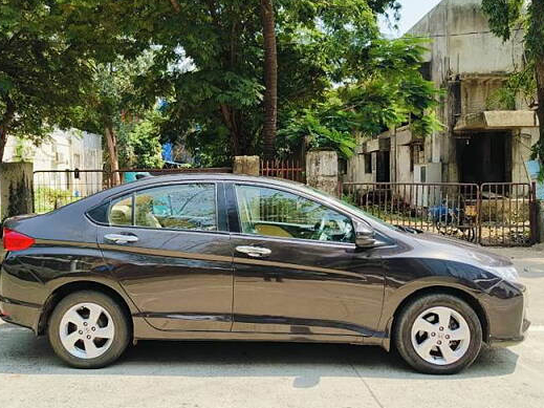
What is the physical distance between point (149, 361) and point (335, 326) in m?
1.63

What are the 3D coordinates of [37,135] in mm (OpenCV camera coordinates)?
(-6983, -2027, 15485)

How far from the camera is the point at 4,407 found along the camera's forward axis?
364 cm

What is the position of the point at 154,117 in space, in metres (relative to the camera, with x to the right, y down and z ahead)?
(-3.44, -2.52, 15.36)

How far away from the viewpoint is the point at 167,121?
1345 cm

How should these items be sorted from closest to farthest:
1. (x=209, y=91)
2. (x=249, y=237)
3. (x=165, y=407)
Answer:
(x=165, y=407)
(x=249, y=237)
(x=209, y=91)

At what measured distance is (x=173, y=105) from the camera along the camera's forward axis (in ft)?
38.6

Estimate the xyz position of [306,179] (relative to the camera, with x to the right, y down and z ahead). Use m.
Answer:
(0.70, -0.49, 10.76)

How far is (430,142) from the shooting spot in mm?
19707

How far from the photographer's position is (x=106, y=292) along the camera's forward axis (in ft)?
14.4

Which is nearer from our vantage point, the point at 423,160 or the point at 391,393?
the point at 391,393

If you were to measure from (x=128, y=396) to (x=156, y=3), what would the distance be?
895cm

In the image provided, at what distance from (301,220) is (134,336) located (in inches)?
66.8

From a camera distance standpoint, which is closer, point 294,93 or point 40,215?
point 40,215

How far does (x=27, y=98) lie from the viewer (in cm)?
1344

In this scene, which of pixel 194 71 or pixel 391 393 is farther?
pixel 194 71

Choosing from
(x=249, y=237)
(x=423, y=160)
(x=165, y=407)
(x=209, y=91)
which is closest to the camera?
(x=165, y=407)

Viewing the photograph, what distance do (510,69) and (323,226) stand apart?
16.7 metres

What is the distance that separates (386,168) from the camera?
26079 mm

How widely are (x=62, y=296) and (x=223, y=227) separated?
1476mm

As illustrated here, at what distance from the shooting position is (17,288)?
4373 mm

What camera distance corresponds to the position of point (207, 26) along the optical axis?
35.8 ft

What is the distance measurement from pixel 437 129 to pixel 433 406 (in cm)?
1035
